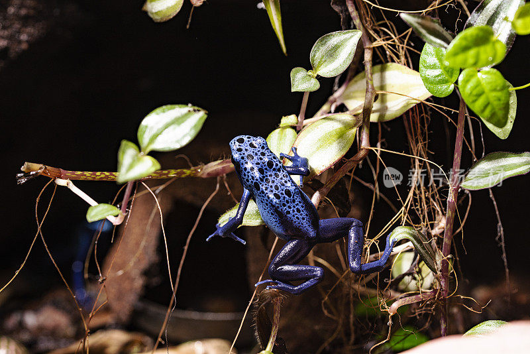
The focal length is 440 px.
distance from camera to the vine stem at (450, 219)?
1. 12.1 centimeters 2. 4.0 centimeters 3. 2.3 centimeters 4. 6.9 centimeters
1

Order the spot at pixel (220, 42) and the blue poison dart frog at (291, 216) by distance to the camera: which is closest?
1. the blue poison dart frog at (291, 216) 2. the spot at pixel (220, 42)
1

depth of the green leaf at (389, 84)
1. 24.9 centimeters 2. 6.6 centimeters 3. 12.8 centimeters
3

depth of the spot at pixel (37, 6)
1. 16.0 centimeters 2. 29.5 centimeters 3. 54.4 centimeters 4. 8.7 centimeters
1

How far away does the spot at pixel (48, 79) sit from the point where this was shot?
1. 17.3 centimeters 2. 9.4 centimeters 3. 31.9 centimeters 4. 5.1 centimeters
1

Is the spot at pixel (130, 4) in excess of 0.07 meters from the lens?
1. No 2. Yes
2

